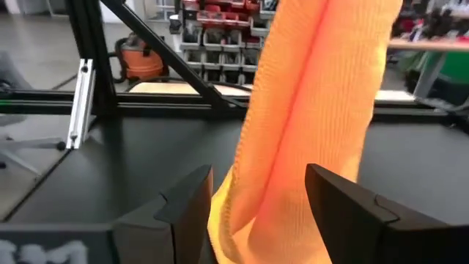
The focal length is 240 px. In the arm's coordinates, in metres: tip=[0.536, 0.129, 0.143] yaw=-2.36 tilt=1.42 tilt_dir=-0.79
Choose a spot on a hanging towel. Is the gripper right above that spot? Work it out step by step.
Hanging towel: pixel (308, 103)
Where the gripper would land: below the image
Offset right in the image ≈ 0.025 m
Offset up in the image ≈ 0.027 m
Image right, in the arm's axes = (cos(yaw), sin(yaw)) = (cos(-2.36), sin(-2.36)) = (-0.710, -0.704)
Image up, in the arm's axes = (-sin(yaw), cos(yaw)) = (0.704, -0.710)
Move = offset right × image right + offset up × image up = 0.025 × (-0.710, -0.704) + 0.027 × (0.704, -0.710) = (0.001, -0.037) m
Target = tip + move = (0.536, 0.129) + (0.001, -0.037) = (0.537, 0.092) m
Length of the move = √(0.001² + (-0.037)²) = 0.037 m
Lined up (within 0.02 m)? 0.037 ≥ 0.02, so no
